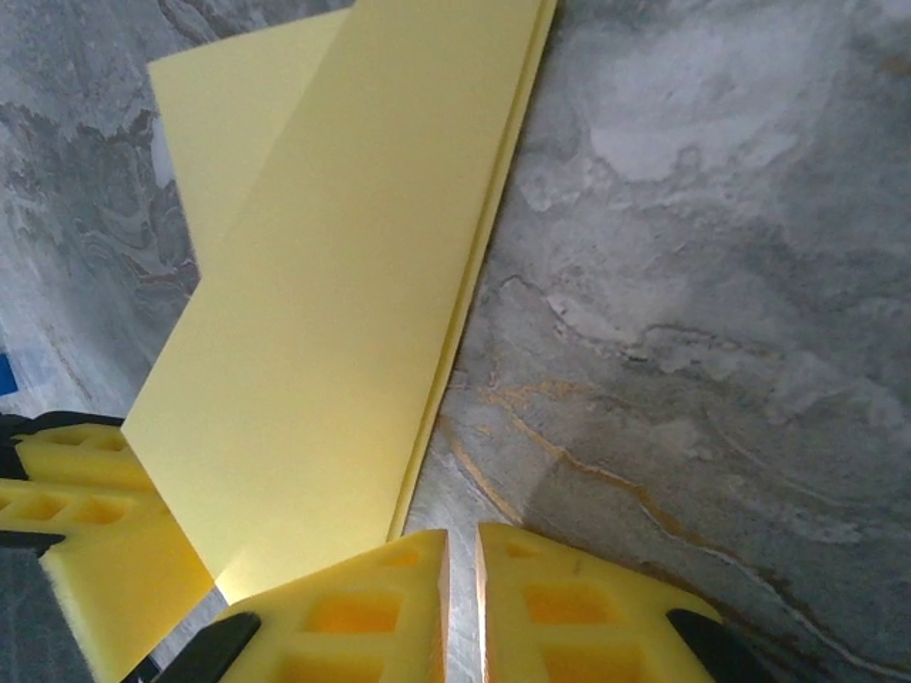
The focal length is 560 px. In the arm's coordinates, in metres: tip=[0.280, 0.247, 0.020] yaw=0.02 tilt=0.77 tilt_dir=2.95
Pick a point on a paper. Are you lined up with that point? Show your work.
Paper: at (328, 313)
Where the gripper would land, going straight down: (485, 537)
Offset right in the picture: about -0.027 m
Offset up in the picture: about 0.038 m
Picture right, in the arm's axes = (cos(yaw), sin(yaw)) = (cos(0.02), sin(0.02)) = (1.000, 0.020)
Picture up, in the arm's axes = (-sin(yaw), cos(yaw)) = (-0.020, 1.000)
Move = offset right * picture right + offset up * picture up = -0.027 * (1.000, 0.020) + 0.038 * (-0.020, 1.000) = (-0.028, 0.037) m
New position = tip + move = (0.280, 0.247) + (-0.028, 0.037) = (0.252, 0.284) m
Distance to move = sqrt((-0.028)^2 + 0.037^2) = 0.046 m
Lined up (within 0.02 m)? 0.046 >= 0.02, so no
